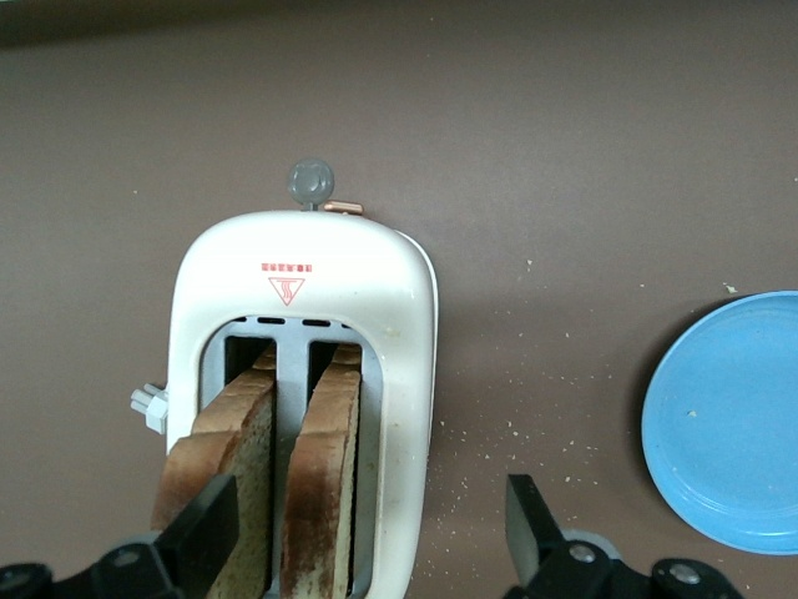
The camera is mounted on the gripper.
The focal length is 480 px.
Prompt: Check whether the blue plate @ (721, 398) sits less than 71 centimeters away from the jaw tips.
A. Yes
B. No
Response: A

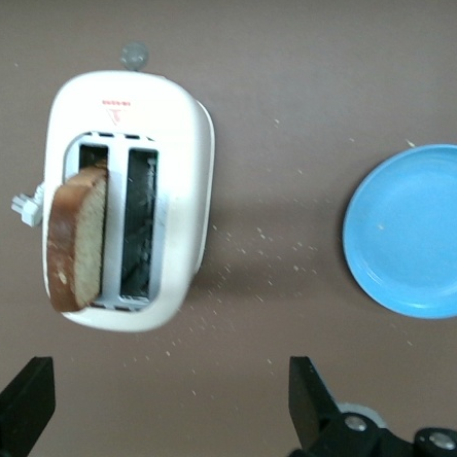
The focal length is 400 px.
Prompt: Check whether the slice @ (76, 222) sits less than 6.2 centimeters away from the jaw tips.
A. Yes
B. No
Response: B

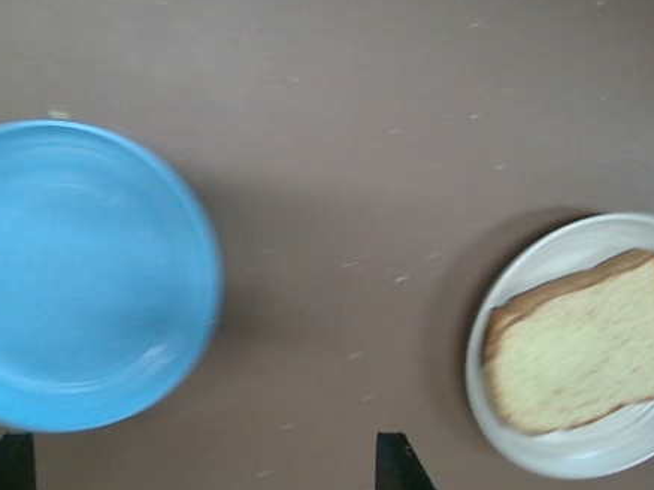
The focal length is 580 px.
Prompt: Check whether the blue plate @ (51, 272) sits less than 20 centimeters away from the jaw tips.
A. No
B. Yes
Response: A

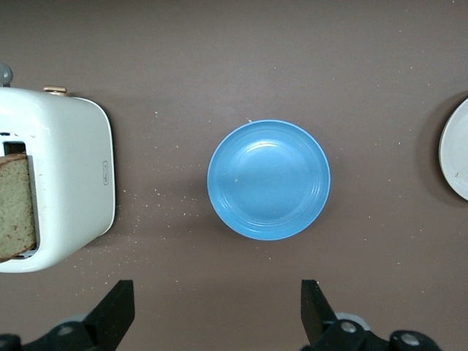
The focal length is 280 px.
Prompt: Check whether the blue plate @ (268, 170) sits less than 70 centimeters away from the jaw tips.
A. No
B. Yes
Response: B

